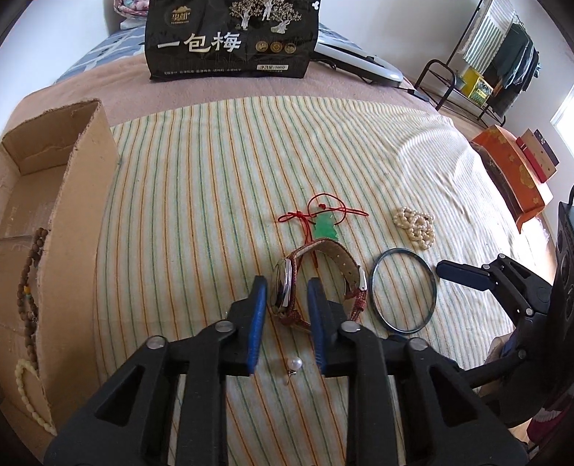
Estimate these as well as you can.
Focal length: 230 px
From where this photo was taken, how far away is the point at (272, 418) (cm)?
That's 9.8 cm.
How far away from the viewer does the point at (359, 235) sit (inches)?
6.6 in from the camera.
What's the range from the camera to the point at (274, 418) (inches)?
The depth is 3.9 in.
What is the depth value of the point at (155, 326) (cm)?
10.8 cm from the camera.
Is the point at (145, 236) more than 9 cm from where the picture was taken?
Yes.
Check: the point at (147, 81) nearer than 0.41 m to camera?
Yes.
